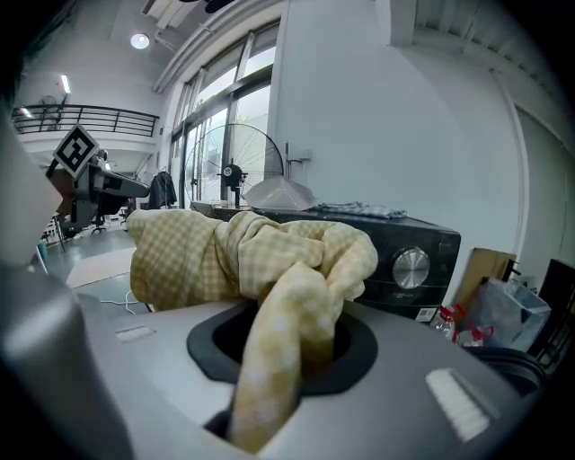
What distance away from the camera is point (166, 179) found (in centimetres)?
236.2

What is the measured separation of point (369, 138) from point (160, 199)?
364.2cm

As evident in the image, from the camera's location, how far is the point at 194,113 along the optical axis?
202.8 centimetres

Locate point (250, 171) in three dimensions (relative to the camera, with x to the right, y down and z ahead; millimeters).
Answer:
(-313, -508, 1188)

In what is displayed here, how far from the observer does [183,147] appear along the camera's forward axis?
7.832 feet

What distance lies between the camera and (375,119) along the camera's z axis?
68.1 cm

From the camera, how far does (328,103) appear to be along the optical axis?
2.628 feet

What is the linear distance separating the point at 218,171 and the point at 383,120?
82.84 inches

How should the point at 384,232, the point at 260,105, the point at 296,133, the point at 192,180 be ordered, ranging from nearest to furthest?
the point at 384,232 → the point at 296,133 → the point at 260,105 → the point at 192,180

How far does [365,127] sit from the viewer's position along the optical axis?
728 millimetres

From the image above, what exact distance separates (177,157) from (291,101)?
10.945 ft

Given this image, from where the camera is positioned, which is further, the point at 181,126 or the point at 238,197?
the point at 181,126

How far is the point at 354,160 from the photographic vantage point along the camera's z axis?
0.811 meters

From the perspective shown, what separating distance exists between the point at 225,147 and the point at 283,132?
1.157 meters

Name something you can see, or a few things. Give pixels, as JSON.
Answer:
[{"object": "cloth", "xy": [261, 269]}]

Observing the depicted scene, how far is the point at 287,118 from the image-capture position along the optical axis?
3.191ft

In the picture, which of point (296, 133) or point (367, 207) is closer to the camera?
point (367, 207)

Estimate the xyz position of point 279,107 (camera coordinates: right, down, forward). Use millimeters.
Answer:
(-37, -1053, 981)
